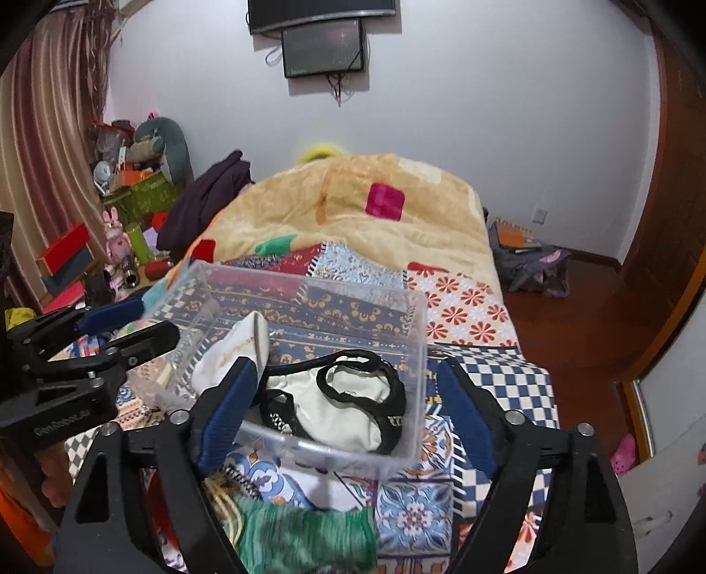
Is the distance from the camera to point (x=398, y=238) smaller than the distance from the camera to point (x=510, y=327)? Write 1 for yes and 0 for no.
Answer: 0
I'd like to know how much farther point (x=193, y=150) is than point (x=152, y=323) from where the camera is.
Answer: It's 117 cm farther away.
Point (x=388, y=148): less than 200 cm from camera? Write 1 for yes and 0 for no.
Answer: 1
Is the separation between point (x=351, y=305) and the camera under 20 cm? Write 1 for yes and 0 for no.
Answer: 0
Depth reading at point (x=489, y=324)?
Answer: The depth is 37 cm.
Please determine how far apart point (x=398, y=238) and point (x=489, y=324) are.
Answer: Just about 25 cm.
